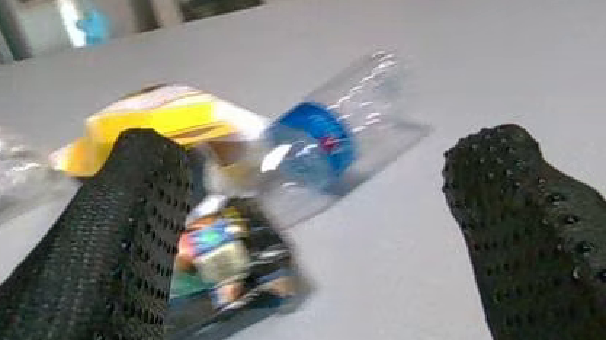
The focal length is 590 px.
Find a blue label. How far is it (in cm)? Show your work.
Pixel: (307, 116)
Endpoints: (293, 107), (352, 161)
Apparent size = sqrt((352 - 293)**2 + (161 - 107)**2) = 80 px
True size ~ 4.3 cm
Distance = focal length * true size / apparent size = 590 * 4.3 / 80 = 31.7 cm
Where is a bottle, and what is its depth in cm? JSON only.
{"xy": [336, 127], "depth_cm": 30.9}
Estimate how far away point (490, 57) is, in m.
0.432
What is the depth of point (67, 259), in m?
0.065
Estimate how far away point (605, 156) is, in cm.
28.4
